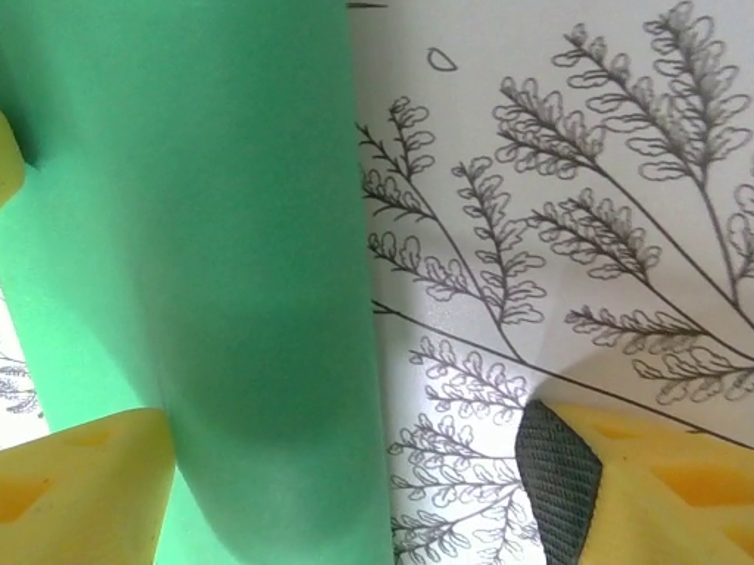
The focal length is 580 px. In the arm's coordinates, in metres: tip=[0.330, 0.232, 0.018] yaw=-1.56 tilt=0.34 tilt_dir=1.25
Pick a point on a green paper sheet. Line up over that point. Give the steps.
Green paper sheet: at (145, 9)
Where the gripper would land: (354, 430)
Gap right in the picture ≈ -0.027 m
Gap up in the picture ≈ 0.065 m
Picture right, in the arm's axes = (cos(yaw), sin(yaw)) = (cos(-1.56), sin(-1.56)) = (0.011, -1.000)
Picture up, in the arm's axes = (-sin(yaw), cos(yaw)) = (1.000, 0.011)
Move = gap right × picture right + gap up × picture up = -0.027 × (0.011, -1.000) + 0.065 × (1.000, 0.011) = (0.065, 0.028) m
Target = tip + move = (0.330, 0.232) + (0.065, 0.028) = (0.395, 0.260) m
Length of the move = √(0.065² + 0.028²) = 0.071 m
Lined up to begin with (within 0.02 m)? 0.071 ≥ 0.02, so no
